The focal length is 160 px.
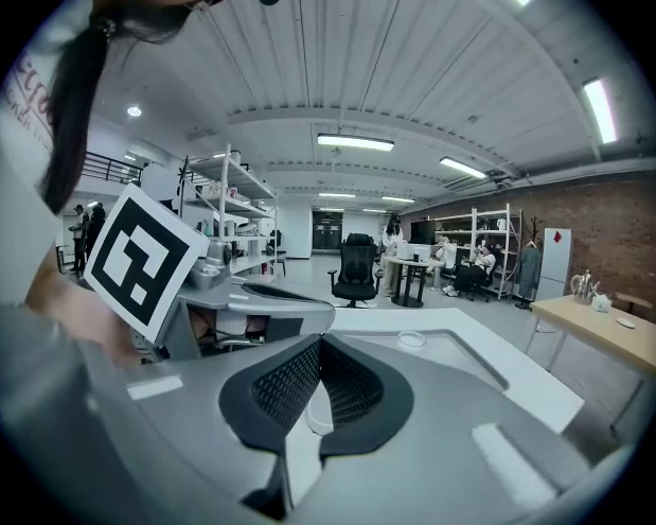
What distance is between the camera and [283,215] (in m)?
4.21

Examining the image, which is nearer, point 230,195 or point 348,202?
point 230,195

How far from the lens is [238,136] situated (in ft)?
6.23

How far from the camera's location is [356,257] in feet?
6.07

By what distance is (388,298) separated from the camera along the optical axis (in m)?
2.38

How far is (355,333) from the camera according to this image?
35.8 centimetres

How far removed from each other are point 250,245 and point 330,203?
2.32 meters

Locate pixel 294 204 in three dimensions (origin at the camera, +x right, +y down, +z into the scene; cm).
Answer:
(-90.5, -156.2, 409.5)

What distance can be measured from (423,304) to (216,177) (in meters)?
3.19

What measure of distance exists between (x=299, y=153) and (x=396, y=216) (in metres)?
2.14

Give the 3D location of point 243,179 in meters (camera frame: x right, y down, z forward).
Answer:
(-1.010, -0.990, 1.657)

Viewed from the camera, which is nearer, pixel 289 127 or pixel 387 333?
pixel 387 333

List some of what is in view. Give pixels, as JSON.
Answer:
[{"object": "low white ring", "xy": [412, 340]}]

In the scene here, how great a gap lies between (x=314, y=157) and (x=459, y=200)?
3.93 m

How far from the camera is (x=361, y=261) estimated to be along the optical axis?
183.4 centimetres

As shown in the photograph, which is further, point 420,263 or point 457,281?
point 457,281

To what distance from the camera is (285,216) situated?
4.19m

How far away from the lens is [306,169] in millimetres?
3168
